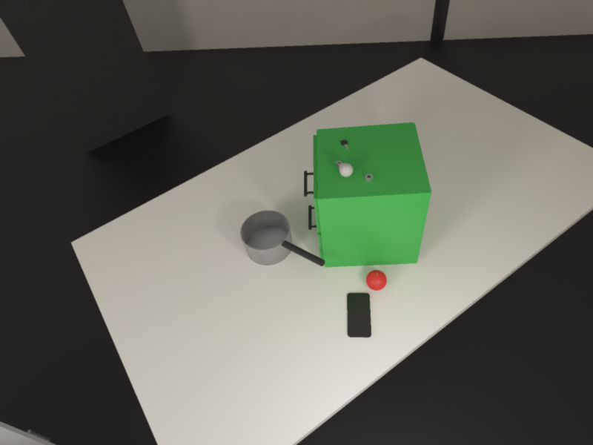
Is the camera more than 2.5 m away from the bulb located at (x=345, y=168)?
Answer: no
Tell me the distance from the camera to the phone located at (x=359, y=315). Report lengths in meters. Leave out the unit.
Answer: 1.31
Give me the range from the camera to the pot located at (x=269, y=236). Report lengths in meters. Leave out the unit.
Answer: 1.54
Where along the depth axis is point (x=356, y=262), counting from the camera? Report lengths in meters. Leave out the unit.
Answer: 1.41
